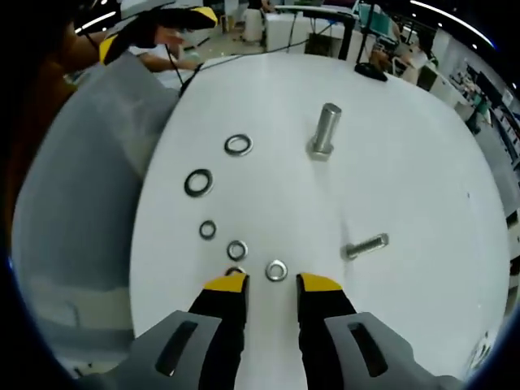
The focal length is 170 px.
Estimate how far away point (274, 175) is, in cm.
17.9
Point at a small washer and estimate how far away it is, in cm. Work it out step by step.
Pixel: (276, 270)
Opposite edges: (268, 279), (284, 263)
Apparent size = √((284 − 268)² + (279 − 263)²) = 23 px
True size ≈ 1.9 cm
Distance from the camera = focal length × true size ÷ apparent size = 170 × 1.9 ÷ 23 = 14.0 cm
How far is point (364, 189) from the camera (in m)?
0.17
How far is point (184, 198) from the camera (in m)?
0.17
